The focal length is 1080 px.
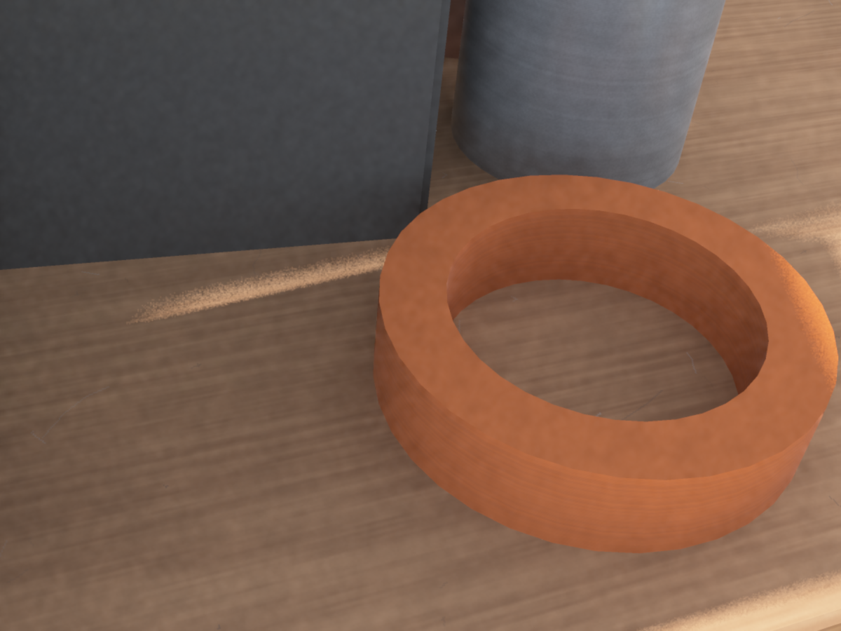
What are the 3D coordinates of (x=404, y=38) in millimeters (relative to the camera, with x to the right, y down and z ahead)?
(-4, -68, 264)

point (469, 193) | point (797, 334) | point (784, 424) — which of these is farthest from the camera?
point (469, 193)

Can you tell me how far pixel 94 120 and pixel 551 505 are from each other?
0.141 meters

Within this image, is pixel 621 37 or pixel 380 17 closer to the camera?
pixel 380 17

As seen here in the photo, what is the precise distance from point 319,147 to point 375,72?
25 mm

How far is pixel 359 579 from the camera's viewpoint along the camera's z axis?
0.218 meters

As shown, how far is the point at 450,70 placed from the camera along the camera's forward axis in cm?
38.2

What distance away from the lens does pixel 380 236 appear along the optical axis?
30.4 cm

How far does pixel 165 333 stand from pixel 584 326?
10.8 cm

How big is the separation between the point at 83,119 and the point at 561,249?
0.127 metres

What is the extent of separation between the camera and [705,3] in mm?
296

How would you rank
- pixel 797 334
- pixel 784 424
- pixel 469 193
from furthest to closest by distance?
1. pixel 469 193
2. pixel 797 334
3. pixel 784 424

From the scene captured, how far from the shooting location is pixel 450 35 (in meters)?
0.384

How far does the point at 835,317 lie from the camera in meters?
0.296

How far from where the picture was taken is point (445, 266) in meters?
0.259

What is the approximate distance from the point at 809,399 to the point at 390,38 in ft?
0.425

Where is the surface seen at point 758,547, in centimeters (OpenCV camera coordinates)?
(7.3, 5.0, 23.3)

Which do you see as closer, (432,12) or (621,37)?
(432,12)

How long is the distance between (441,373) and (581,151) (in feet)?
0.371

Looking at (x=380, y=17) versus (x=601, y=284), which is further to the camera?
(x=601, y=284)

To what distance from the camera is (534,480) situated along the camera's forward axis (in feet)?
0.721

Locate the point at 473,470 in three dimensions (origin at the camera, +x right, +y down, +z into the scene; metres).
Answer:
(0.011, 0.033, 0.227)

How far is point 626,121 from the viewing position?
31.1 centimetres
